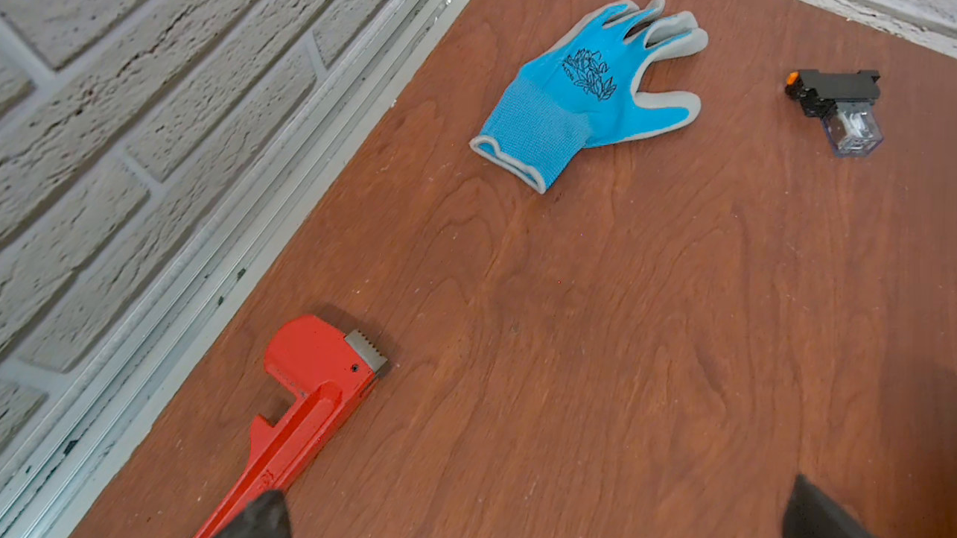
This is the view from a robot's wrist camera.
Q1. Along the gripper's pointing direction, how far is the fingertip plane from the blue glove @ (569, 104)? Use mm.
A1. around 315 mm

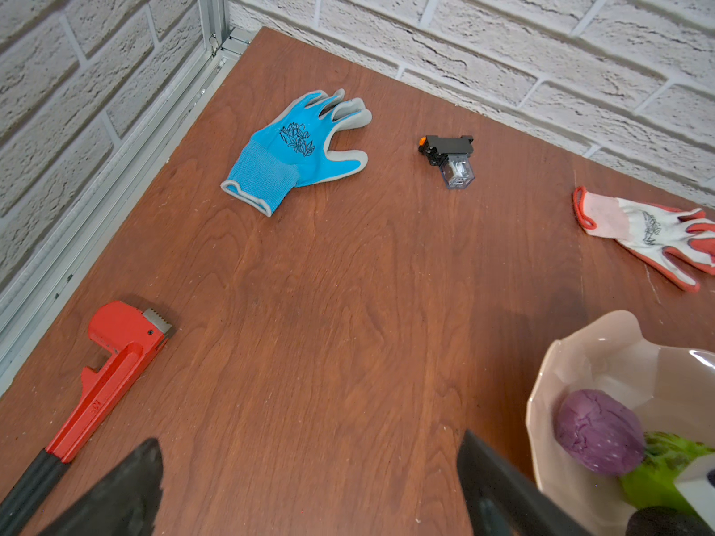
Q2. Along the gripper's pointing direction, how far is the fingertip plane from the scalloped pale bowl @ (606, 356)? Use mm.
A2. around 171 mm

